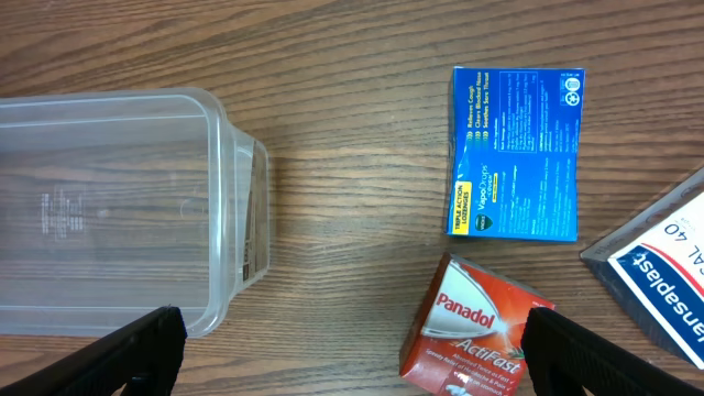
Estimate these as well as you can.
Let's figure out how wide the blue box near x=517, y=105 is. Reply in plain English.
Somewhere near 7.8 centimeters.
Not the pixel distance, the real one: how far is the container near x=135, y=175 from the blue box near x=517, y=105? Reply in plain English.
Best guess: 30.3 centimeters.
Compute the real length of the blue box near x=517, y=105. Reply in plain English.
11.0 centimeters or so.
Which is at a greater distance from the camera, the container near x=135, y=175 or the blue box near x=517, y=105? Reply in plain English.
The container, it's more distant.
